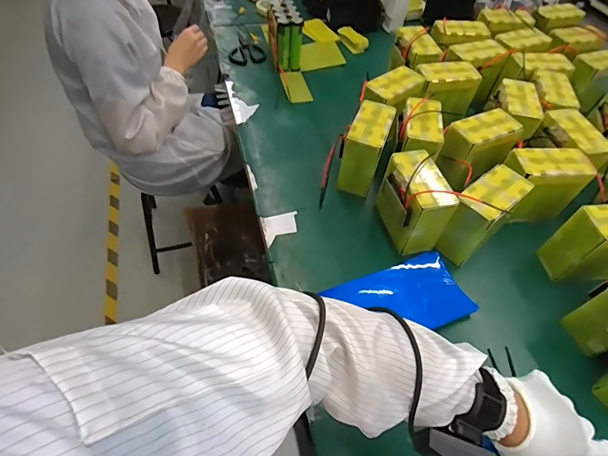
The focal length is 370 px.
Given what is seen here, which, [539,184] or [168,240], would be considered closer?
[539,184]

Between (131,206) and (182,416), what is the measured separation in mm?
1515

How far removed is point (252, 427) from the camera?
0.722ft

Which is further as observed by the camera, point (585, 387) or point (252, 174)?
point (252, 174)

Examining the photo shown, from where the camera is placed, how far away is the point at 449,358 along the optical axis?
344 mm

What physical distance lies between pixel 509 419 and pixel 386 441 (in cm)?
25.6

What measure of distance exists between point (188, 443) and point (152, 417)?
27 millimetres

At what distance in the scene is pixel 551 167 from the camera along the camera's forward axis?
682mm

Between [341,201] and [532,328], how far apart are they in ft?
1.410

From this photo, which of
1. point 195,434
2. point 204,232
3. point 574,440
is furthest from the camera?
point 204,232

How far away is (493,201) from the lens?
62.2cm

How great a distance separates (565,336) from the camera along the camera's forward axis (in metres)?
0.647

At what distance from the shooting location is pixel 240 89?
39.12 inches

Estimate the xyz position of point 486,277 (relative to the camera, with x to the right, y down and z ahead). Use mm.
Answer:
(384, 105, 773)

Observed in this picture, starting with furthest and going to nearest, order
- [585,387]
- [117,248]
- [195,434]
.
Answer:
1. [117,248]
2. [585,387]
3. [195,434]

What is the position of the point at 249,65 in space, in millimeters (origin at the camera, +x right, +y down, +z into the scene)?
(-162, -481, 1084)

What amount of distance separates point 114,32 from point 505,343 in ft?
3.111

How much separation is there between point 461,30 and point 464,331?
788 millimetres

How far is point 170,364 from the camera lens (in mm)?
207

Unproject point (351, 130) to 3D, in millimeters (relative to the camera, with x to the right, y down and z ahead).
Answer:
(92, -188, 708)

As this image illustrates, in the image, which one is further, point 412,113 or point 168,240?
point 168,240

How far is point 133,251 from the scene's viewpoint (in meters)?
1.488

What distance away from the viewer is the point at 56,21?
27.84 inches
